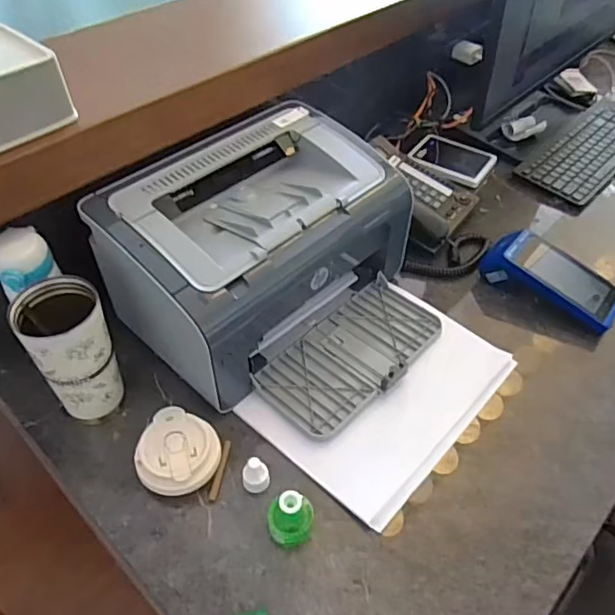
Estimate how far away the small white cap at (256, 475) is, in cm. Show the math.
Opposite edges: (256, 456), (256, 494)
True span ≈ 3.9 cm
Apparent span = 494 − 456 = 38 px
Focal length ≈ 550 px
Depth = focal length × true span ÷ apparent span = 550 × 3.9 ÷ 38 = 56.4 cm
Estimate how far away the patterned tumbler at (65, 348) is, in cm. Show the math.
Opposite edges: (36, 284), (112, 412)
True span ≈ 16.0 cm
Apparent span = √((112 − 36)² + (412 − 284)²) = 149 px
Depth = focal length × true span ÷ apparent span = 550 × 16.0 ÷ 149 = 59.1 cm
